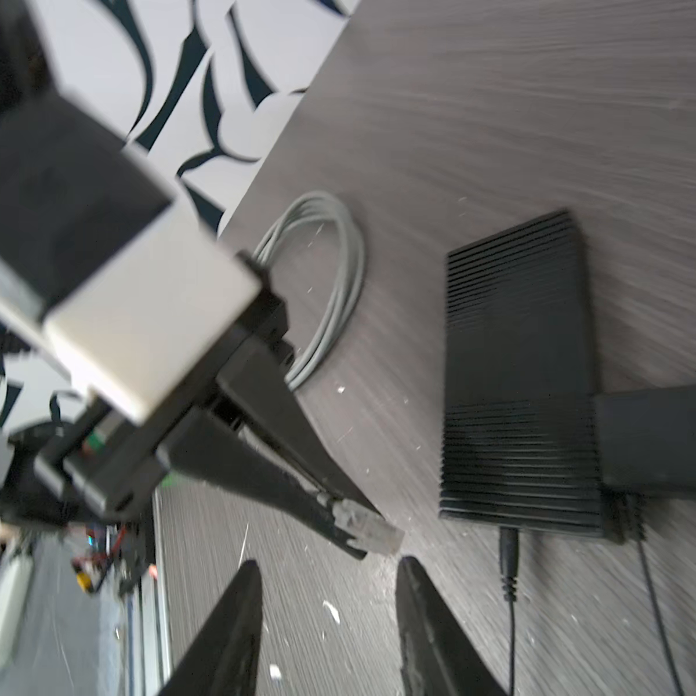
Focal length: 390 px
If a sideways scanning beam hits the black power adapter after the barrel connector, is it travelling toward the right or left?
=> right
Sliding a ruler held flat across the picture from its bottom edge upward, which of the barrel connector or the black power adapter does the ruler reach first?
=> the barrel connector
Was the camera aimed too far right to have the black power adapter centred?
=> no
Suppose the robot is aiming for the plug but is positioned above the switch by mistake. To fix this, should it move right or left?
=> left
Of right or left, which half of the picture lacks the switch?
=> left
A cursor meant for the plug was placed on the barrel connector by mistake. Which direction, as seen in this photo, corrects it: right or left?
=> left
